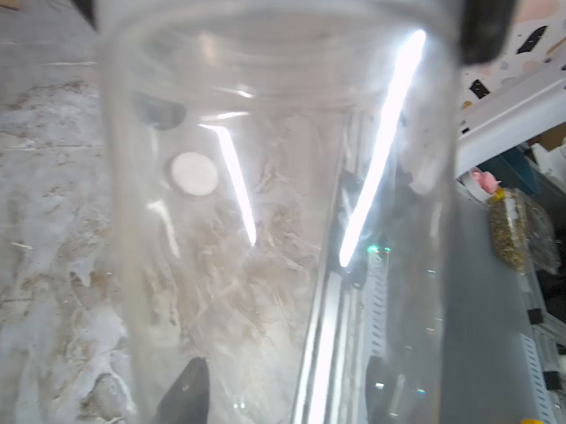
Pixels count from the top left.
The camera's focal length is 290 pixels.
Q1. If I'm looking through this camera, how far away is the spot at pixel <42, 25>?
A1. 39.8 cm.

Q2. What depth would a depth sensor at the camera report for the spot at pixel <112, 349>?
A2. 28.0 cm.

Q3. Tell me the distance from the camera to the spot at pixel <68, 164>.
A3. 33.5 cm.

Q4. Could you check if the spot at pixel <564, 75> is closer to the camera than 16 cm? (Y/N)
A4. N.

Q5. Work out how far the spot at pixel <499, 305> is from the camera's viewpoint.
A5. 58.7 cm.

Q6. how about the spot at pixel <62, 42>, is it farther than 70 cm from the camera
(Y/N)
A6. N.

